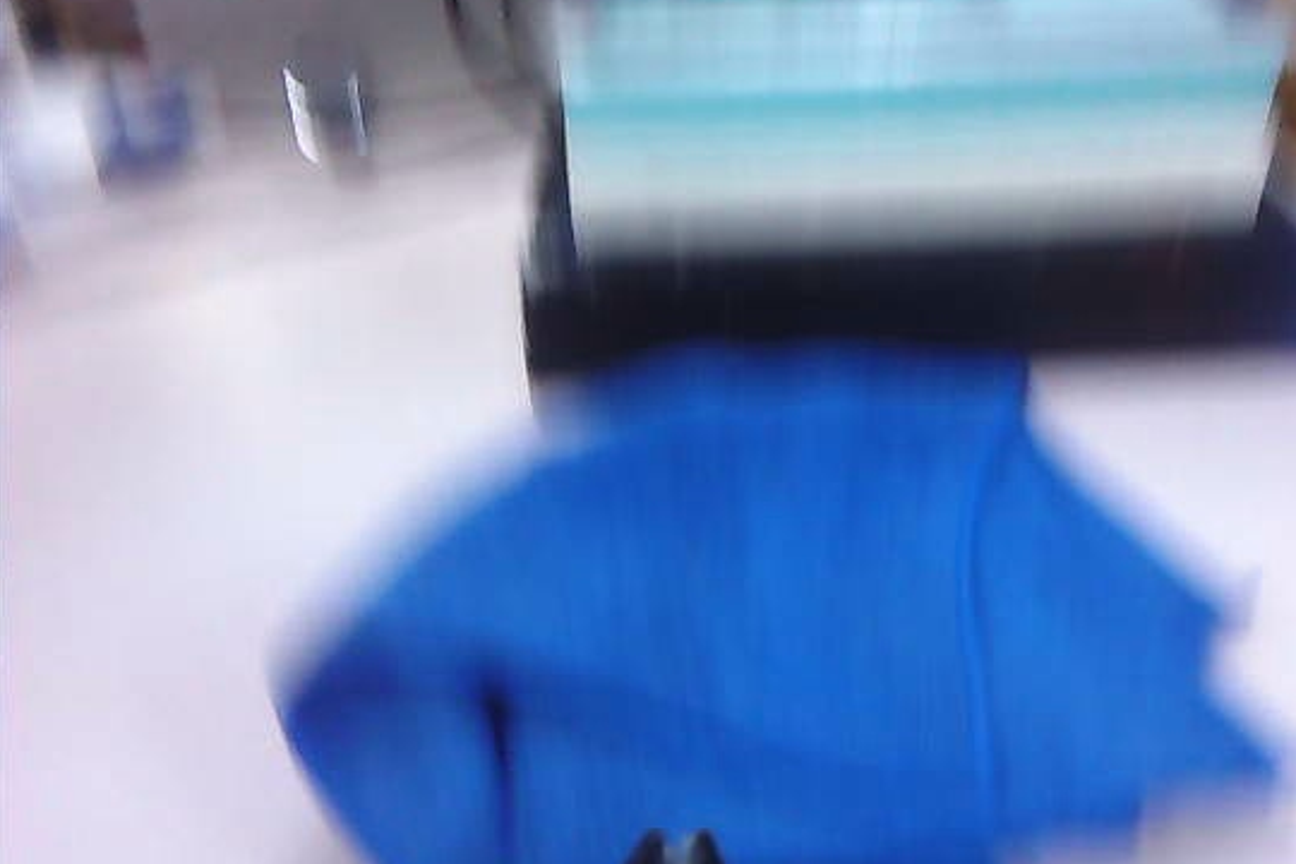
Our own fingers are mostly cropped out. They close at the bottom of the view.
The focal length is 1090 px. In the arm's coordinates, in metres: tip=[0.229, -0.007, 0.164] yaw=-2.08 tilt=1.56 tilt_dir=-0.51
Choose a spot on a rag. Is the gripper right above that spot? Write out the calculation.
Rag: pixel (812, 642)
Where the gripper would land: below the image
Offset right in the image ≈ 0.010 m
Offset up in the image ≈ 0.154 m
Image right, in the arm's axes = (cos(yaw), sin(yaw)) = (cos(-2.08), sin(-2.08)) = (-0.487, -0.873)
Image up, in the arm's axes = (-sin(yaw), cos(yaw)) = (0.873, -0.487)
Move = offset right × image right + offset up × image up = 0.010 × (-0.487, -0.873) + 0.154 × (0.873, -0.487) = (0.130, -0.084) m
Target = tip + move = (0.229, -0.007) + (0.130, -0.084) = (0.359, -0.091) m
Distance to move = √(0.130² + (-0.084)²) = 0.155 m
Lined up (within 0.02 m)? 0.155 ≥ 0.02, so no
